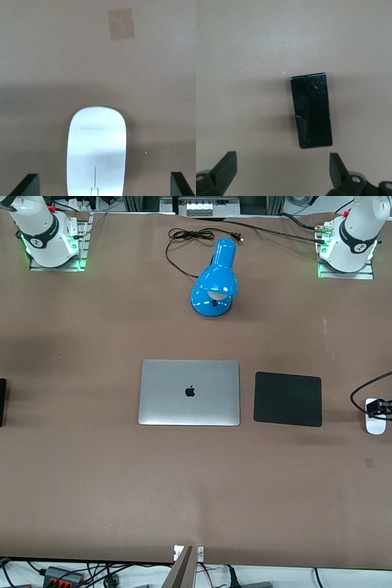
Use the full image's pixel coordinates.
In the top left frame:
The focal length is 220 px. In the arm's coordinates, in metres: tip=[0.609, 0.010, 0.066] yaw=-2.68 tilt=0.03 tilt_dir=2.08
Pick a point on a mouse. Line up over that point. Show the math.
Mouse: pixel (97, 157)
Going straight down, the gripper lands at: (109, 148)
Error right in the image: about -0.013 m
Error up in the image: about -0.010 m
Image right, in the arm's axes = (cos(yaw), sin(yaw)) = (cos(-2.68), sin(-2.68)) = (-0.895, -0.445)
Image up, in the arm's axes = (-sin(yaw), cos(yaw)) = (0.445, -0.895)
Move = error right * image right + error up * image up = -0.013 * (-0.895, -0.445) + (-0.010) * (0.445, -0.895) = (0.007, 0.015) m
Target = tip + move = (0.609, 0.010) + (0.007, 0.015) = (0.616, 0.025) m
Length of the move = sqrt(0.007^2 + 0.015^2) = 0.017 m
Lined up already (within 0.02 m)? 0.017 < 0.02, so yes
